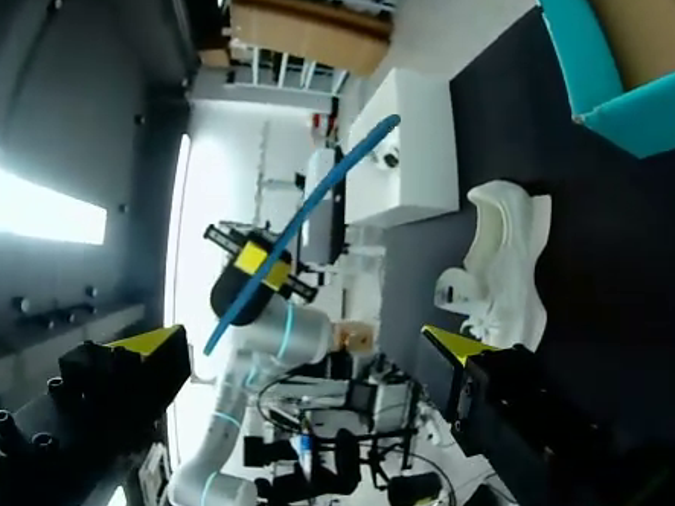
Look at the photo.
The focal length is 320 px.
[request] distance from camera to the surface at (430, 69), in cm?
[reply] The z-distance from the camera to the surface at (430, 69) is 211.1 cm.
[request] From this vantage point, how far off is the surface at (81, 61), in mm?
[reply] The depth of the surface at (81, 61) is 2134 mm.
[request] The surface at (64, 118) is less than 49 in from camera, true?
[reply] no
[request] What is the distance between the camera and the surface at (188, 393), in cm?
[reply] Along the camera's viewing axis, the surface at (188, 393) is 449.3 cm out.
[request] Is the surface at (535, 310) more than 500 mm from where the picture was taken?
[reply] no
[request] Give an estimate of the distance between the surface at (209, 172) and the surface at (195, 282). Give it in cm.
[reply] Going straight from the surface at (209, 172) to the surface at (195, 282) covers 172.6 cm.
